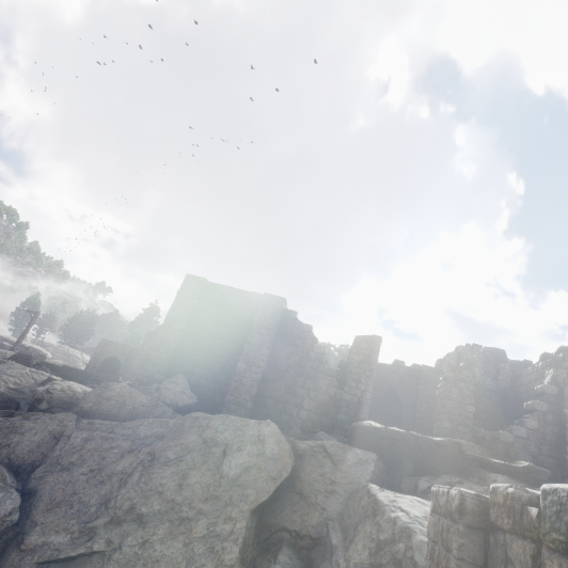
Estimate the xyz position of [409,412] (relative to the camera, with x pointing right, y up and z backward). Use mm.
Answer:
(7704, -7973, -20350)

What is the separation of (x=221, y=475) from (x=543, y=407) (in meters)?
15.1

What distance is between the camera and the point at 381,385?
69.6ft

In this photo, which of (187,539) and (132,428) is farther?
(132,428)

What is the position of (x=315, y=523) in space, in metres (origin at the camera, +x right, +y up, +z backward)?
(0.90, -6.77, -9.36)

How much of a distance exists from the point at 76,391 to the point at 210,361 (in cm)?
596

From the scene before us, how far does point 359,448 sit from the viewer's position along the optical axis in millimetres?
12228

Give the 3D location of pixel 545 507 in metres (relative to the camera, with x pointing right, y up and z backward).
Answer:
(2.10, -1.81, -2.61)

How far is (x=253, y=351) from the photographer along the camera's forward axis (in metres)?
17.3

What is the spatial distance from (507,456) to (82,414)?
60.3 feet

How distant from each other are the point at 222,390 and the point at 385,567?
11.3m

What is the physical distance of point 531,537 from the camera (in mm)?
2824

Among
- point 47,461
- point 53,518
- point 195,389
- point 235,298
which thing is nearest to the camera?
point 53,518

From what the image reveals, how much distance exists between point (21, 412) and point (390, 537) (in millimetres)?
15421

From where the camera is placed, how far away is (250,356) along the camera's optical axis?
1721cm

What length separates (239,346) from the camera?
17.8 meters

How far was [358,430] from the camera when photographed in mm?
12263

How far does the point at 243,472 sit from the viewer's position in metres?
10.3

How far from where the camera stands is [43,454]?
39.7ft

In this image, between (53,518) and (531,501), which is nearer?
(531,501)

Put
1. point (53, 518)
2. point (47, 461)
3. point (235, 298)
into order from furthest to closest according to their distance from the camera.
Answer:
point (235, 298) > point (47, 461) > point (53, 518)

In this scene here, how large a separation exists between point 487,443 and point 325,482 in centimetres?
924

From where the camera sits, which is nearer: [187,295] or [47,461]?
[47,461]
